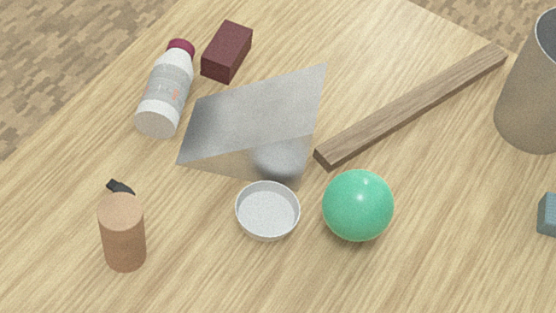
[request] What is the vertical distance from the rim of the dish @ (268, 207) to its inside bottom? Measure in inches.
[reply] 0.5
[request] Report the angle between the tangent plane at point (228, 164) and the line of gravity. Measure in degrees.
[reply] 0
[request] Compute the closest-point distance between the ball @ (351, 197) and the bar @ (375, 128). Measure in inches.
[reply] 1.1
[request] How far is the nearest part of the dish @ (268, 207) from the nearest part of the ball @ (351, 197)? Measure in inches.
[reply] 0.8
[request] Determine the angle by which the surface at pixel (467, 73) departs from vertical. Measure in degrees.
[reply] 90
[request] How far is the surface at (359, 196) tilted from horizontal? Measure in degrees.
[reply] 20
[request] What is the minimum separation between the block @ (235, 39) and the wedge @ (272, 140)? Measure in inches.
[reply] 1.0
